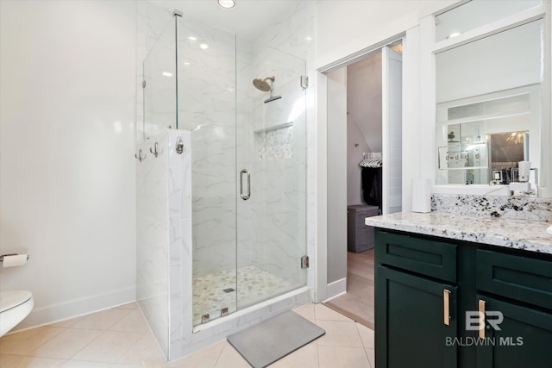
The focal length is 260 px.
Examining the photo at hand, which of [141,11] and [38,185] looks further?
[141,11]

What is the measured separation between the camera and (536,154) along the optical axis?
126 cm

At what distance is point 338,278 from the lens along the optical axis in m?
2.61

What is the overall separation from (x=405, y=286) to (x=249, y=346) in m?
1.16

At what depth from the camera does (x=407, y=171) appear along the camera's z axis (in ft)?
5.66

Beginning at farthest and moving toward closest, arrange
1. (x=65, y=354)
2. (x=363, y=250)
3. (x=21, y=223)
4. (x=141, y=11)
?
(x=363, y=250)
(x=141, y=11)
(x=21, y=223)
(x=65, y=354)

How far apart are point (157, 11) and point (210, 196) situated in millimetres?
1920

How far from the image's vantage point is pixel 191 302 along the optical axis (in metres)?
1.71

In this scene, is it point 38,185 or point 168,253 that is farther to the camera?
point 38,185

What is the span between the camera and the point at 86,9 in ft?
7.30

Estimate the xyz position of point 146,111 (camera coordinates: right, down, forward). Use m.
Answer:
(-1.25, -0.70, 2.48)

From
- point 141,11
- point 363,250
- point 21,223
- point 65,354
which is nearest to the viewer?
point 65,354

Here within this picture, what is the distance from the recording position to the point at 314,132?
94.7 inches

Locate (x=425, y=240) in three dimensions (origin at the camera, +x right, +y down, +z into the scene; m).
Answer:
(0.65, 0.25, 1.11)

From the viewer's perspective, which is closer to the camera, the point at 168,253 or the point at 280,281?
the point at 168,253

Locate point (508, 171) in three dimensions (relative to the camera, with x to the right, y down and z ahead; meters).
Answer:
(1.21, -0.06, 1.34)

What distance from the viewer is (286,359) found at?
1.66 m

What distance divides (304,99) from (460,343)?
2120mm

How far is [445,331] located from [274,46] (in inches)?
115

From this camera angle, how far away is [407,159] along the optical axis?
173cm

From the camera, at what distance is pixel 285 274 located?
8.45ft

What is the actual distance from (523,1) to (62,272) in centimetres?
357

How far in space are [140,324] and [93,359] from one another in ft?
1.43
